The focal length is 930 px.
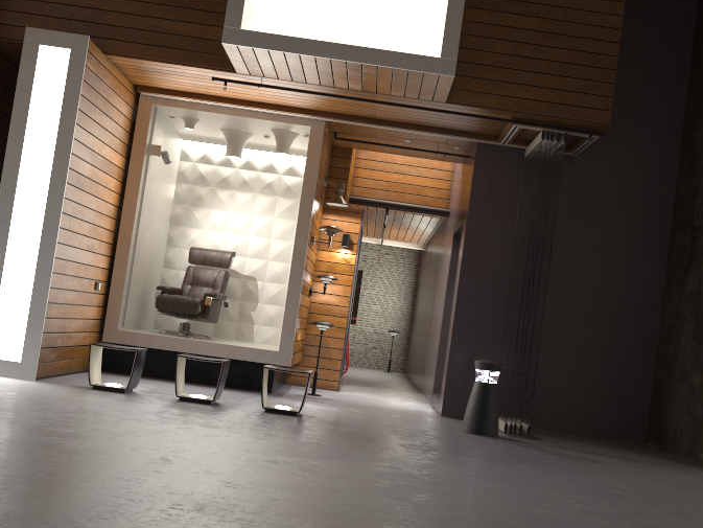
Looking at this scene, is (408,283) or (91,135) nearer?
(91,135)

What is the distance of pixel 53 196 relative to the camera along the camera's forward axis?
8.30 m

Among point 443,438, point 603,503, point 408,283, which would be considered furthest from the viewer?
point 408,283

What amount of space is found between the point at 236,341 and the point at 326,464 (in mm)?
5854

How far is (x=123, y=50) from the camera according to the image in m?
8.89

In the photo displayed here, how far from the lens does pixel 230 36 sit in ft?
26.0

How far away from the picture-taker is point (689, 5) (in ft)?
33.6

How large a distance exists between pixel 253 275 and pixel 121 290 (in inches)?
81.3

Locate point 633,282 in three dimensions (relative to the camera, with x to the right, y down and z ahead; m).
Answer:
(3.11, 0.21, 10.05)

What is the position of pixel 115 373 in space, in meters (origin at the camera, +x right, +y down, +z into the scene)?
(-2.51, 1.17, 9.98)

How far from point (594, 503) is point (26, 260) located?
5358mm

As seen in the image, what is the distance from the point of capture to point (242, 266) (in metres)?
11.7

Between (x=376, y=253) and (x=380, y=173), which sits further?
(x=376, y=253)

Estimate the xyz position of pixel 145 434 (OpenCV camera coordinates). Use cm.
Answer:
(-129, 107, 587)

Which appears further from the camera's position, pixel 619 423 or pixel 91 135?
pixel 619 423

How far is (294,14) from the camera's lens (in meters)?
9.68

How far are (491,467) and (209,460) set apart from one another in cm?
215

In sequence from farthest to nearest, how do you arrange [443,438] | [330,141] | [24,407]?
[330,141] → [443,438] → [24,407]

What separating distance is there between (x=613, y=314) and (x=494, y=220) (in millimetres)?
1668

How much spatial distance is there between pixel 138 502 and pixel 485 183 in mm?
6942

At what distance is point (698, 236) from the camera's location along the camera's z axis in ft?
30.1

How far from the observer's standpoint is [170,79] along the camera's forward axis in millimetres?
9523

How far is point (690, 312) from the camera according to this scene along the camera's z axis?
9.09 meters
